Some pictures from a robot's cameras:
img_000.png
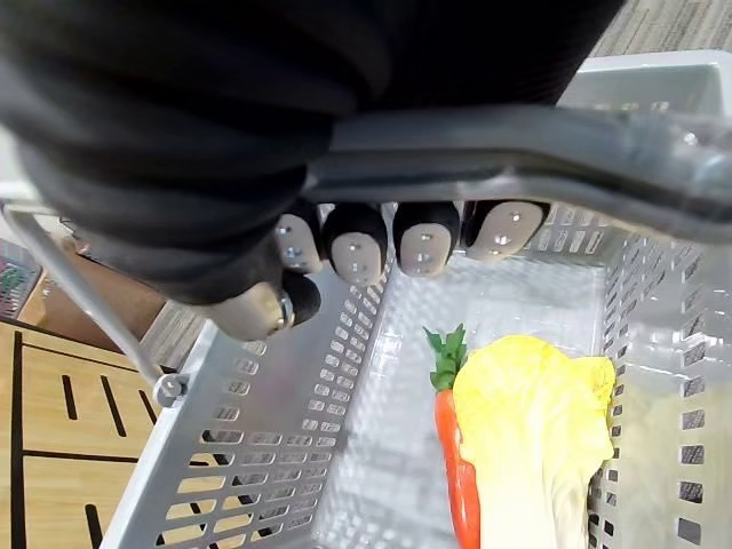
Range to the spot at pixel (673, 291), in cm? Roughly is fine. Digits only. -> 17
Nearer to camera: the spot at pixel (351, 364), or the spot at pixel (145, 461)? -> spot at pixel (145, 461)
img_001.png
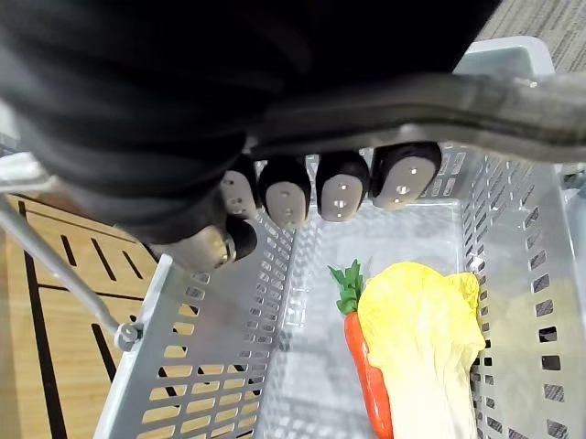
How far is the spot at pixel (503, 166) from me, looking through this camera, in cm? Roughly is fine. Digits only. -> 21
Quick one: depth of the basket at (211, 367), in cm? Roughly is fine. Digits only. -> 25
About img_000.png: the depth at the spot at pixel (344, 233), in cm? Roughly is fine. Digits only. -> 9
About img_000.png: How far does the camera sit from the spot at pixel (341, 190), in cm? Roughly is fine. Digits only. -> 8
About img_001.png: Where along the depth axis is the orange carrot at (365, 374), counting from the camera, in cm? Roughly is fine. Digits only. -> 26
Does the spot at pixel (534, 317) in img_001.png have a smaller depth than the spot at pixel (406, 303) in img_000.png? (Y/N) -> Y
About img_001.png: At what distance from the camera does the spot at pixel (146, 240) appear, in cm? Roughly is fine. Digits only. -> 8
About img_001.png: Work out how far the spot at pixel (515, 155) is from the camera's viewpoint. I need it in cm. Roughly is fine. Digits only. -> 7
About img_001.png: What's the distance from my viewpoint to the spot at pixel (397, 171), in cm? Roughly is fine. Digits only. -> 8
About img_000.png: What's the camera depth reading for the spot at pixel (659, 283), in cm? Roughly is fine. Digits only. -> 18
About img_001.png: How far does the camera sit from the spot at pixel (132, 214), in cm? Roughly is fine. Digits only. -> 7
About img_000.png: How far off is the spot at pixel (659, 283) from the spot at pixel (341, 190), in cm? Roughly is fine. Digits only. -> 20
